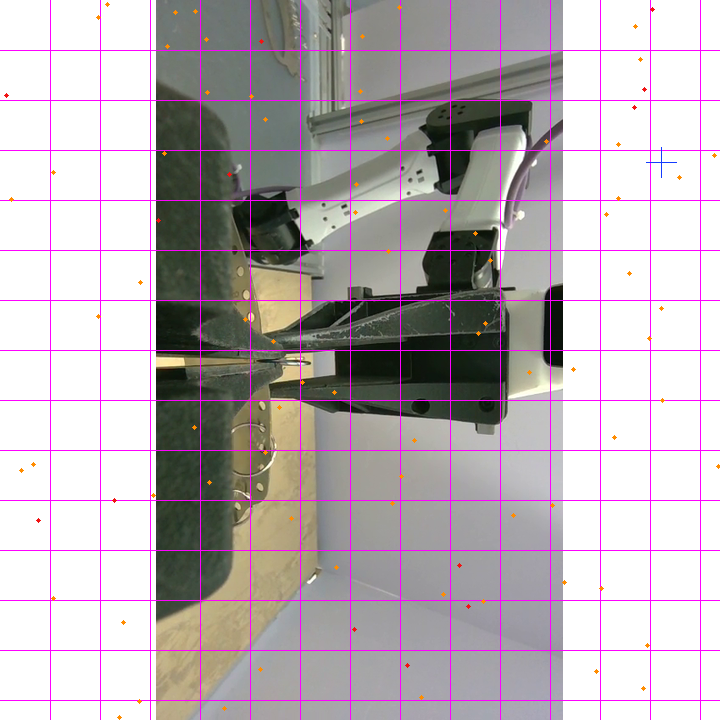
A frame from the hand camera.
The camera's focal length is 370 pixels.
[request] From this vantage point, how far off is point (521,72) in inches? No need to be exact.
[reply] About 23 inches
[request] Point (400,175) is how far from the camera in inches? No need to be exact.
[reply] About 18 inches
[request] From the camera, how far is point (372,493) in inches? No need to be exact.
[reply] About 34 inches
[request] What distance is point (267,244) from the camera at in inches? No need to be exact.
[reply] About 20 inches
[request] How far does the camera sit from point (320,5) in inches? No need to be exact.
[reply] About 30 inches
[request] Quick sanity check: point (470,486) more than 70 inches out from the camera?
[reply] No
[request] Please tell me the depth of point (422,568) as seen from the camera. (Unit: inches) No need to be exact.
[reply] About 32 inches
